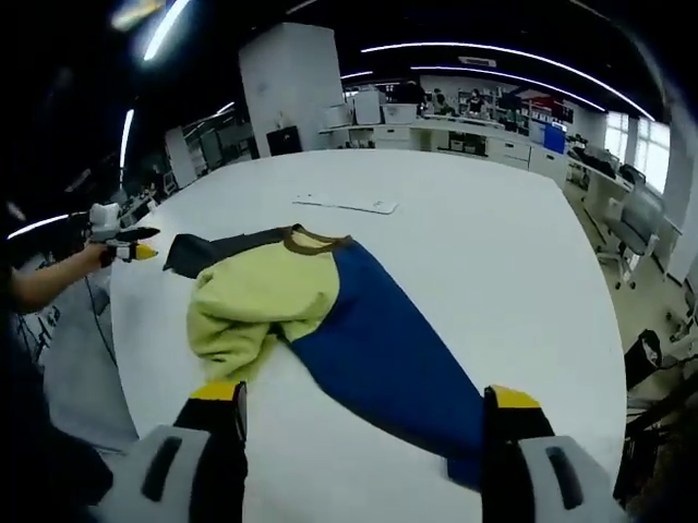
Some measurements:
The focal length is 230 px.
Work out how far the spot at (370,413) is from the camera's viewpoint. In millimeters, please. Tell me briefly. From the lens, the spot at (370,413) is about 176mm away.
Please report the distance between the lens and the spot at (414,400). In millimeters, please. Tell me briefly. From where the picture was taken, the spot at (414,400) is about 174mm away.
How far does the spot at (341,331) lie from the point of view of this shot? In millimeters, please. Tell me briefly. The z-distance from the camera to the spot at (341,331) is 241mm.
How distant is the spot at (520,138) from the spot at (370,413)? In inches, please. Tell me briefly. Measured point to point, the spot at (370,413) and the spot at (520,138) are 99.3in apart.
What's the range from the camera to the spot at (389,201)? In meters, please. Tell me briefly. Along the camera's viewing axis, the spot at (389,201) is 0.472m out.
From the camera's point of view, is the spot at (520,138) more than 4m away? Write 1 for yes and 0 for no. 0
